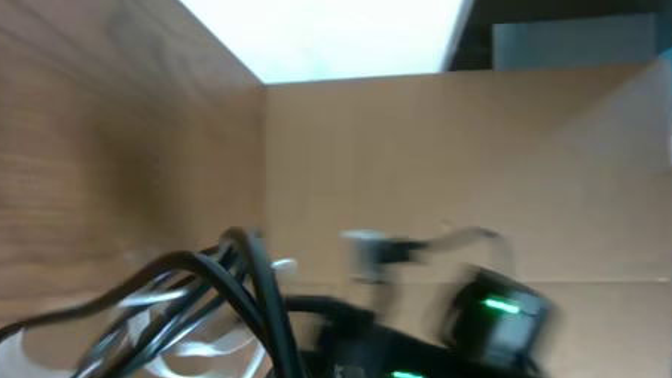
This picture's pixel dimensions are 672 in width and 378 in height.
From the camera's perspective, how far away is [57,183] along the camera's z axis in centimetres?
37.0

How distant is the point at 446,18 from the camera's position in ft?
2.323

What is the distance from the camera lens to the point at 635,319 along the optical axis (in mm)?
905

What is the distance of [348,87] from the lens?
986mm

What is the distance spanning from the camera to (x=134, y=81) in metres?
0.496

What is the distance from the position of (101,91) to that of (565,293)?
2.825ft

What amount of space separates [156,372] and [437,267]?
1.934 feet

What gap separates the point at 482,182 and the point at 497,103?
153mm

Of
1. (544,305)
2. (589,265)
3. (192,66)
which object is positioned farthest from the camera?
(589,265)

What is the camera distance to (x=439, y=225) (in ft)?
3.130

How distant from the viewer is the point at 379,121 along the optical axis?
3.199 feet

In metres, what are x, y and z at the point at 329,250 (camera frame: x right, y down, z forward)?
(-0.014, 0.126, 0.978)

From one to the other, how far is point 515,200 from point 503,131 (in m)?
0.133

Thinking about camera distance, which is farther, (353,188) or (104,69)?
(353,188)

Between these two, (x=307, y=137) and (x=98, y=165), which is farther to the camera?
(x=307, y=137)

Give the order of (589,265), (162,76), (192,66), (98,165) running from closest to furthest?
(98,165) < (162,76) < (192,66) < (589,265)

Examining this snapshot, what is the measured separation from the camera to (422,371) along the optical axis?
36.2 centimetres

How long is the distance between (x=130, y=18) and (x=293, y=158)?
527mm

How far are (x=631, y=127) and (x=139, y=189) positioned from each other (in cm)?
86.5

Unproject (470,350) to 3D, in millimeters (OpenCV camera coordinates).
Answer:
(100, 121, 357)

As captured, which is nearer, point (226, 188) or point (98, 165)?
point (98, 165)

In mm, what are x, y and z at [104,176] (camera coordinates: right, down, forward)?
(-212, -12, 435)

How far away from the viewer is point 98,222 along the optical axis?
42.1cm
